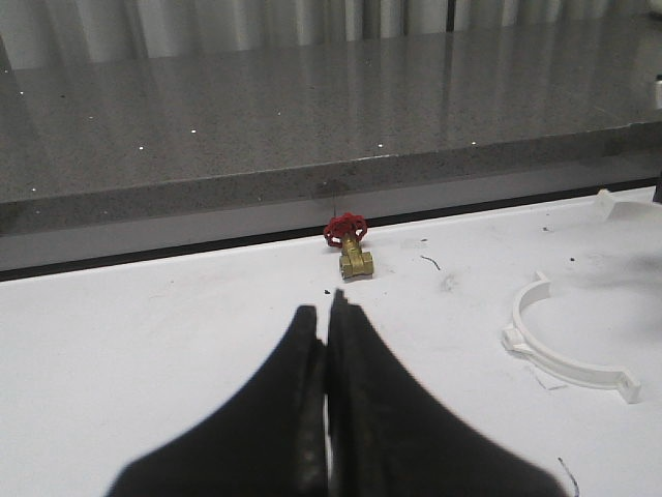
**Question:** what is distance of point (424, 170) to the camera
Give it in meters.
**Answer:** 0.609 m

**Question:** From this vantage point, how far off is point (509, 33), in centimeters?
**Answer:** 112.2 cm

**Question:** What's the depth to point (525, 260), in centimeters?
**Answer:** 56.3 cm

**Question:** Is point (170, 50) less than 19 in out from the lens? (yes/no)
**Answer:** no

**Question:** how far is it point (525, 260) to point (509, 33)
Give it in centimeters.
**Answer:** 74.5 cm

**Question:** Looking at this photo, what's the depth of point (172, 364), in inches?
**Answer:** 17.9 in

